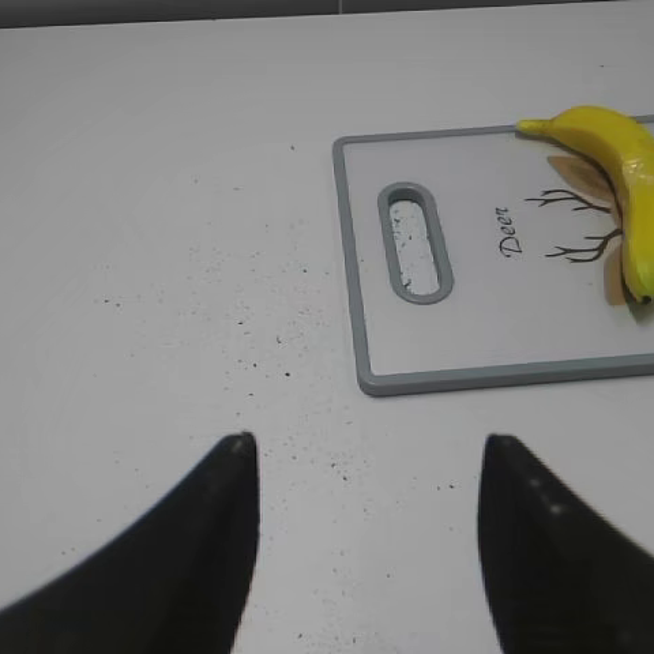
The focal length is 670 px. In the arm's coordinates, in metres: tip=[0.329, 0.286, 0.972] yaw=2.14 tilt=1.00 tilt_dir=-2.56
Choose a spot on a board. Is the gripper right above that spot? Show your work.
Board: at (489, 329)
Where the gripper would land: below the picture
Offset right in the picture ≈ 0.072 m
Offset up in the picture ≈ 0.184 m
Picture right, in the arm's axes = (cos(yaw), sin(yaw)) = (cos(2.14), sin(2.14)) = (-0.539, 0.842)
Picture up, in the arm's axes = (-sin(yaw), cos(yaw)) = (-0.842, -0.539)
Move = offset right × picture right + offset up × picture up = 0.072 × (-0.539, 0.842) + 0.184 × (-0.842, -0.539) = (-0.194, -0.039) m
Goal = tip + move = (0.329, 0.286) + (-0.194, -0.039) = (0.135, 0.247) m
Length of the move = √((-0.194)² + (-0.039)²) = 0.198 m
Lined up (within 0.02 m)? 0.198 ≥ 0.02, so no
